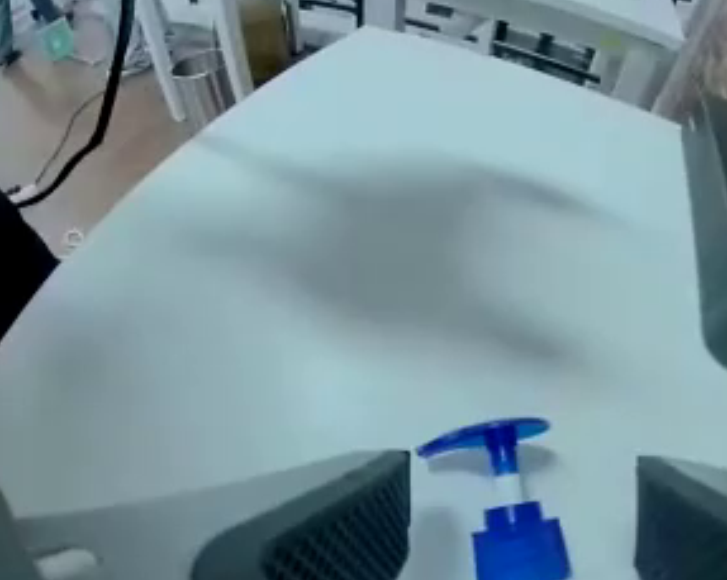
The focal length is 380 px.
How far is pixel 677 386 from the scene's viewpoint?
0.448 feet

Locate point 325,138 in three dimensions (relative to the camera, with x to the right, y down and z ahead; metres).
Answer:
(-0.030, -0.102, 0.264)

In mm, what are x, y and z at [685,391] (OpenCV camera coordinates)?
(145, 53, 134)

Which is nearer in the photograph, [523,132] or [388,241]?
[388,241]

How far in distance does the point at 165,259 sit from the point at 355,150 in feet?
0.427

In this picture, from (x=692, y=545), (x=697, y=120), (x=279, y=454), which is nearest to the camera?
(x=692, y=545)

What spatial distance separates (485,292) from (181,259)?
16.3cm

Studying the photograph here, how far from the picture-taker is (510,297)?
0.178 metres

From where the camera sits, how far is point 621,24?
0.423 m

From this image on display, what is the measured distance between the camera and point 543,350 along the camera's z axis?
0.160 m

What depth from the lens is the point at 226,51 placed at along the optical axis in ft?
3.713

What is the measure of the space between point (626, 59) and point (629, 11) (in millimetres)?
92

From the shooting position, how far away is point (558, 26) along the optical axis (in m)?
0.488

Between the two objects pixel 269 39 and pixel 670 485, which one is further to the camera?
pixel 269 39

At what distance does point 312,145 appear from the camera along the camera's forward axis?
0.260m

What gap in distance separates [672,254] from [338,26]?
2.084 m

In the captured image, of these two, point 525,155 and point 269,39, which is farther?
point 269,39

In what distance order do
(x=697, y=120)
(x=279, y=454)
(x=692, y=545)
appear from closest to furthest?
(x=692, y=545)
(x=279, y=454)
(x=697, y=120)

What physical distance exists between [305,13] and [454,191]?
6.802 ft

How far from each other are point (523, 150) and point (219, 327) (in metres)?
0.214

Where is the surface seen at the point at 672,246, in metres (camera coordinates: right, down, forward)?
(0.183, -0.025, 0.179)

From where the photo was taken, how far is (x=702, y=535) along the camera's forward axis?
0.048 metres

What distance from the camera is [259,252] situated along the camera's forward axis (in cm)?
21.4
